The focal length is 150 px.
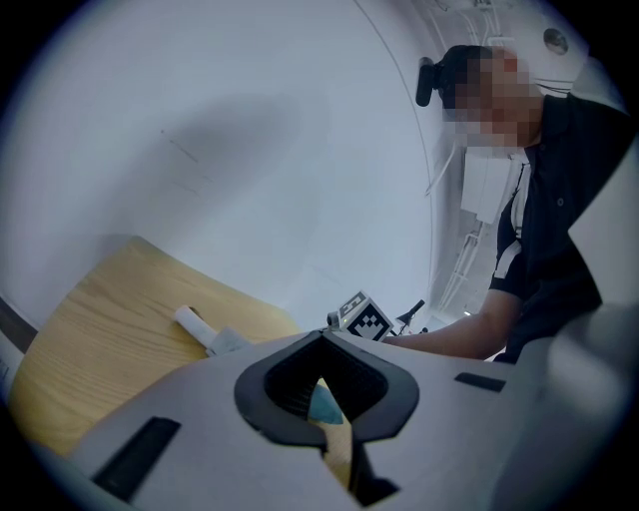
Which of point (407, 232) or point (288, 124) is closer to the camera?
point (288, 124)

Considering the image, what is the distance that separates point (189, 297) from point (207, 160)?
34.6 centimetres

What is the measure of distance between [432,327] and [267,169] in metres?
6.941

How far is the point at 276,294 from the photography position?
59.2 centimetres

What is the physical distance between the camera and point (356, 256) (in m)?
0.818

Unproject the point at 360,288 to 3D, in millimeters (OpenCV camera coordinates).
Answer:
(269, 227, 980)

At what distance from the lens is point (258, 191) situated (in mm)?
412

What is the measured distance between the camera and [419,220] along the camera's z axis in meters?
1.184

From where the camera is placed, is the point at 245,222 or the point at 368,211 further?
the point at 368,211

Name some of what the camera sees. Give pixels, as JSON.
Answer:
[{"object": "table", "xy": [91, 340]}]

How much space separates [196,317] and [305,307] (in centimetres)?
52.9

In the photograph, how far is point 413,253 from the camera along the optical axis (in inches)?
54.06

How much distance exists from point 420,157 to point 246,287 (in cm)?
134.2

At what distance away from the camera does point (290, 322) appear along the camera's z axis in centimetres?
56.2

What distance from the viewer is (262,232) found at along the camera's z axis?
46.8 cm

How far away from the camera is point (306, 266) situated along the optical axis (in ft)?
2.074

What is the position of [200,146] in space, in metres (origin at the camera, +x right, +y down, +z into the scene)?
(-0.305, -0.277, 0.270)
